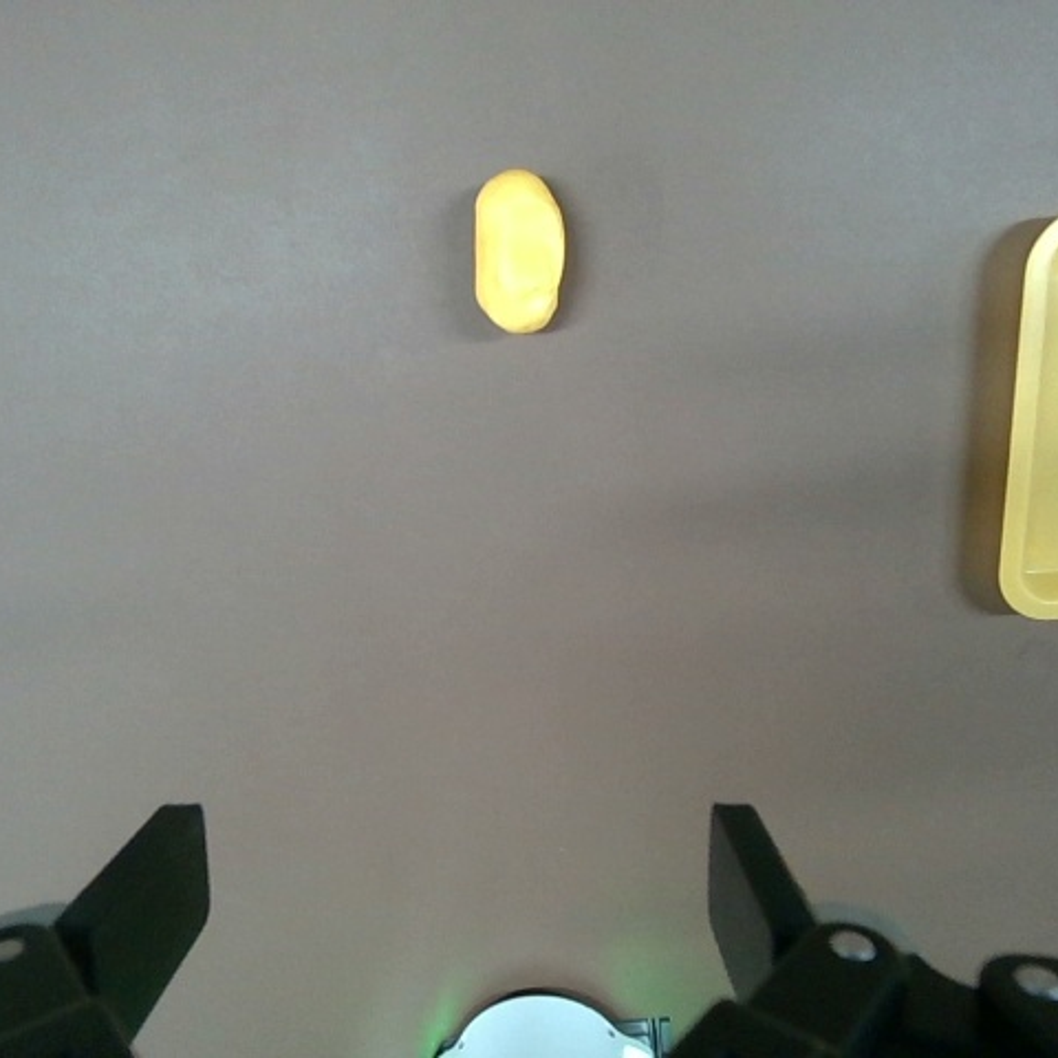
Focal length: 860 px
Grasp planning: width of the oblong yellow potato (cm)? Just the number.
4.8
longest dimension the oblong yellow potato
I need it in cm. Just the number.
8.7
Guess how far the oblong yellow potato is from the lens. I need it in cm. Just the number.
46.8
